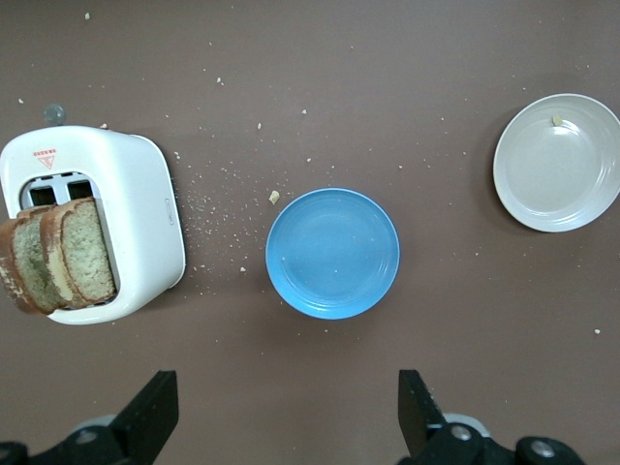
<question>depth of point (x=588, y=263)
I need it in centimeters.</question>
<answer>58.5</answer>
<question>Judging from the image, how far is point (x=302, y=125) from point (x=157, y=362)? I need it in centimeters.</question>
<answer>44.1</answer>
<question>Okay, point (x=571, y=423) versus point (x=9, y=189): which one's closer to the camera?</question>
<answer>point (x=9, y=189)</answer>
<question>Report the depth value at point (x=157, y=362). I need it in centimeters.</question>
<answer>60.5</answer>
